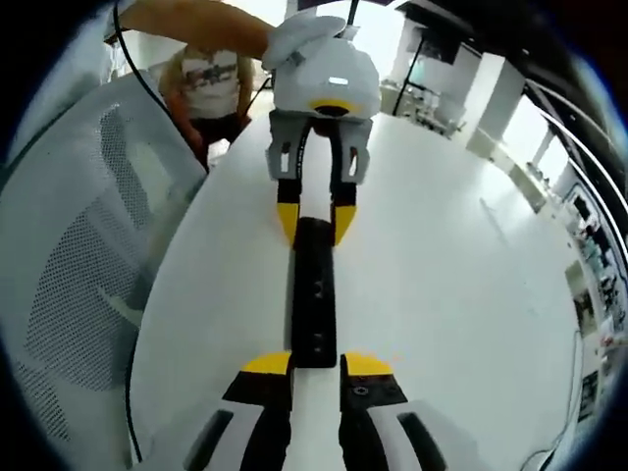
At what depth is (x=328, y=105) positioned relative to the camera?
0.095 meters

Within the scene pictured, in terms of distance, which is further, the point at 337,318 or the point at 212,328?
the point at 337,318

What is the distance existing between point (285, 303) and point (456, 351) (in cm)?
20.1

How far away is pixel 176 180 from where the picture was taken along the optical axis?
224mm

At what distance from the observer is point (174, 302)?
0.164 meters

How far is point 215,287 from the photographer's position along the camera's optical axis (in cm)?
18.2

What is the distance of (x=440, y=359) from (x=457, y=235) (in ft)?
0.696

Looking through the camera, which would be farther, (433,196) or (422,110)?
(422,110)

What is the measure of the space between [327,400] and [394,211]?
25.8cm

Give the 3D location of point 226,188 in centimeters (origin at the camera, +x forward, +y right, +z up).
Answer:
(25.9, -12.4, 8.8)

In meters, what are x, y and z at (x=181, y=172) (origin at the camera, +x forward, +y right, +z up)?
(0.228, -0.186, 0.112)

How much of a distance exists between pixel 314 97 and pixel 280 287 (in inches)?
6.33

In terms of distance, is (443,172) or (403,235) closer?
(403,235)

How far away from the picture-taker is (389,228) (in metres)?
0.264

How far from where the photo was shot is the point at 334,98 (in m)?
0.089

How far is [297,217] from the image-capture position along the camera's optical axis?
7.72 inches

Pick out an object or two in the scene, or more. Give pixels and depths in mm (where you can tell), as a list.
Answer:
- chair (78,226)
- person (211,83)
- remote (314,294): 181 mm

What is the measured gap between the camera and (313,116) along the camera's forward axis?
147mm
